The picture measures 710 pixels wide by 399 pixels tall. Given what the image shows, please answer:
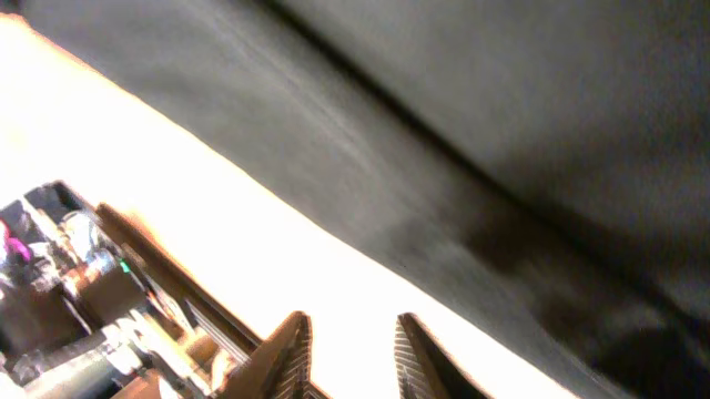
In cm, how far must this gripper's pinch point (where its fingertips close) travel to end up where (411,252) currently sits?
4.3

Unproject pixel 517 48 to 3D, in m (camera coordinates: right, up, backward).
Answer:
(0.033, 0.030, -0.072)

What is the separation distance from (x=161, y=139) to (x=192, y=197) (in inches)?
1.76

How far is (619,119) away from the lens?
0.07m

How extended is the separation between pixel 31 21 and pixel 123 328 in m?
0.36

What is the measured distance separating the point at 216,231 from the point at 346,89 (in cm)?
17.8

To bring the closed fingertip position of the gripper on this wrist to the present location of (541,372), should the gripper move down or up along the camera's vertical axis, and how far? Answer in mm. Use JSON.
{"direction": "down", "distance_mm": 23}

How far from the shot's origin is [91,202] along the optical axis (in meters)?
0.57

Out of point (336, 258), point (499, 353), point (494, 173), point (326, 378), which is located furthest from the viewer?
point (326, 378)

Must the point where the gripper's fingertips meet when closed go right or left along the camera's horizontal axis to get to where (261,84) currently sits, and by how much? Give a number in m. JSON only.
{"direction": "left", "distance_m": 0.033}

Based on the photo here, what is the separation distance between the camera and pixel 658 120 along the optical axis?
0.06 m

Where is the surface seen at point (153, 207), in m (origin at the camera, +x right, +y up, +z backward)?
(-0.180, -0.009, -0.325)

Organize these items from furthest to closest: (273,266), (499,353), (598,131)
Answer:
(273,266) → (499,353) → (598,131)

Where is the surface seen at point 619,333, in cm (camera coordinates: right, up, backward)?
(7.0, -3.5, -9.3)

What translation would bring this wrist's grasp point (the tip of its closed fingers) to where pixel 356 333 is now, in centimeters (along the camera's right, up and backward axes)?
(0.3, -3.9, -10.2)

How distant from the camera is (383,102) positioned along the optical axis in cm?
10.1

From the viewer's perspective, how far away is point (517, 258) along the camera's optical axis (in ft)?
0.33

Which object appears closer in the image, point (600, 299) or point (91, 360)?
point (600, 299)

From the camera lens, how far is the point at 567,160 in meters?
0.08

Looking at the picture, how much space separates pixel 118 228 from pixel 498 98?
507 millimetres

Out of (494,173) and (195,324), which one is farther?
(195,324)

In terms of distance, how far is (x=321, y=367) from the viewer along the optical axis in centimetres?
27.1

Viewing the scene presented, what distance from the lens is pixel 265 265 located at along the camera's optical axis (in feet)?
0.73

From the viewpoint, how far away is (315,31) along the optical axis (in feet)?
0.34

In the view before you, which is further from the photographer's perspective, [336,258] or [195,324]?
[195,324]

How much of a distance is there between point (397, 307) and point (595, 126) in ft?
0.35

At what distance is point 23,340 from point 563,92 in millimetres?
468
